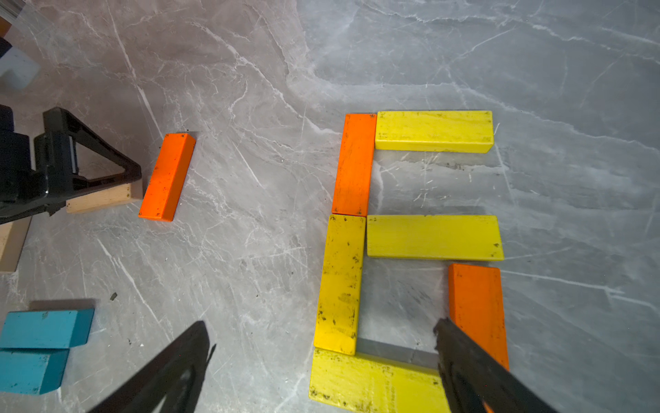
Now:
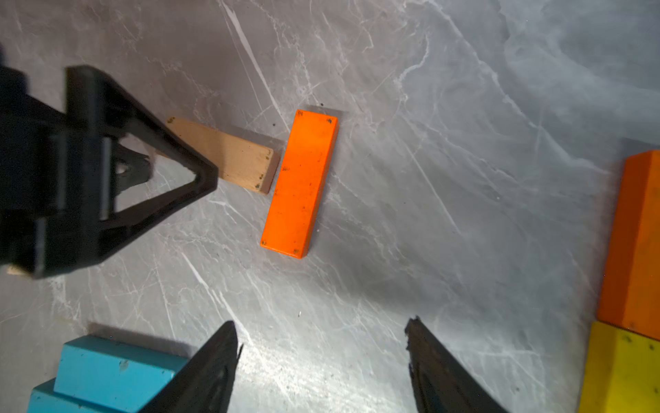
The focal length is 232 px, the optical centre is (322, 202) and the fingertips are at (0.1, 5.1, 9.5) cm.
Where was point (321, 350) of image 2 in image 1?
[177, 280]
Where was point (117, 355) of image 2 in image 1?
[42, 310]
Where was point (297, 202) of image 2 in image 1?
[161, 185]
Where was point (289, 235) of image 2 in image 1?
[155, 205]
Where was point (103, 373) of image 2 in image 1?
[31, 325]
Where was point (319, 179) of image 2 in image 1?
[174, 170]
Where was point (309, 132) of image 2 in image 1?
[171, 144]
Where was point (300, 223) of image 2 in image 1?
[161, 197]
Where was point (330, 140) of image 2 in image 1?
[183, 146]
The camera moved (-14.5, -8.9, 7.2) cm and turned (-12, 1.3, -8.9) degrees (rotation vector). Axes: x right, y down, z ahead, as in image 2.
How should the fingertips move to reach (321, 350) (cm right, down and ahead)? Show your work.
Same point in image 1: (177, 280)
Lens distortion: small
Without the rotation = (177, 280) rotated by (12, -1.3, 8.9) degrees = (169, 207)
Shift in x = 169 − 321 = -152 px
Pixels from centre = 169 − 322 = -153 px
Depth = (focal length × move right − pixels from centre × move ahead) ÷ shift = (232 × (-14.5) − (-153) × 7.2) ÷ (-152) = (-3364 − (-1101.6)) ÷ (-152) = -2262.4 ÷ (-152) = 14.9 cm
Right of the camera ≈ -0.1 cm
Down from the camera ≈ 8.9 cm
Offset = (right, down, depth) − fingertips = (-0.1, 8.9, 14.9) − (0.1, 5.1, 9.5) = (-0.2, 3.8, 5.4) cm
Between the fingers? no
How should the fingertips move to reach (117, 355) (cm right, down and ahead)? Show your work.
Same point in image 1: (42, 310)
Lens distortion: small
Without the rotation = (42, 310) rotated by (12, -1.3, 8.9) degrees = (35, 215)
Shift in y = 215 − 355 = -140 px
Pixels from centre = 215 − 202 = 13 px
Depth = (focal length × move down − pixels from centre × move ahead) ÷ shift = (232 × (-8.9) − 13 × 7.2) ÷ (-140) = (-2064.8 − 93.6) ÷ (-140) = -2158.4 ÷ (-140) = 15.4 cm
Right of the camera ≈ -13.7 cm
Down from the camera ≈ 9.5 cm
Offset = (right, down, depth) − fingertips = (-13.7, 9.5, 15.4) − (0.1, 5.1, 9.5) = (-13.8, 4.4, 5.9) cm
Between the fingers? no
